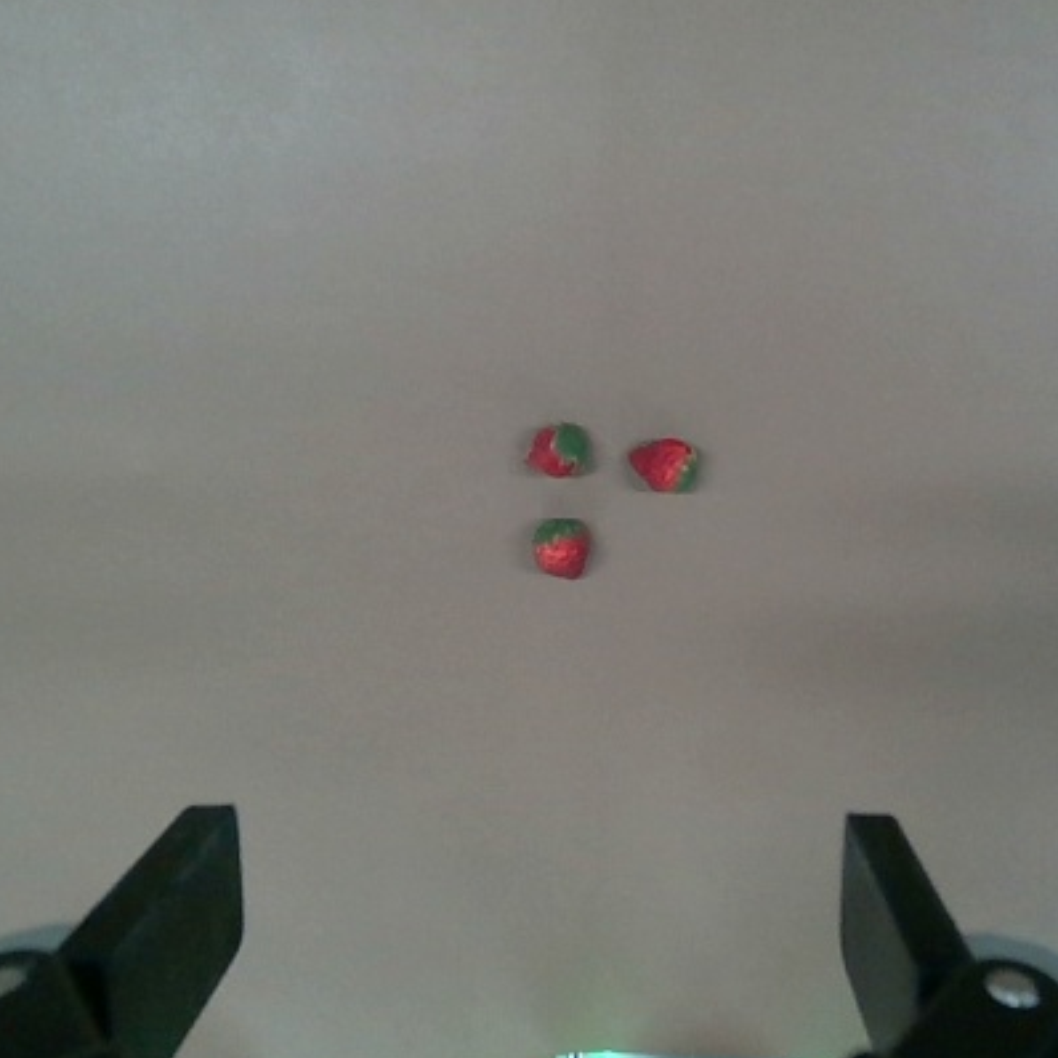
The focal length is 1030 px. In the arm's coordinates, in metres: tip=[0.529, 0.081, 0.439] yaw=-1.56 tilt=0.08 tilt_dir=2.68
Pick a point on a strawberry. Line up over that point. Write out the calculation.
Strawberry: pixel (668, 461)
Where the gripper would land: (620, 417)
Error right in the picture ≈ 0.027 m
Error up in the picture ≈ -0.021 m
Picture right, in the arm's axes = (cos(yaw), sin(yaw)) = (cos(-1.56), sin(-1.56)) = (0.011, -1.000)
Picture up, in the arm's axes = (-sin(yaw), cos(yaw)) = (1.000, 0.011)
Move = error right × picture right + error up × picture up = 0.027 × (0.011, -1.000) + (-0.021) × (1.000, 0.011) = (-0.021, -0.027) m
Target = tip + move = (0.529, 0.081) + (-0.021, -0.027) = (0.508, 0.054) m
Length of the move = √((-0.021)² + (-0.027)²) = 0.034 m
Already lined up (within 0.02 m)? 0.034 ≥ 0.02, so no
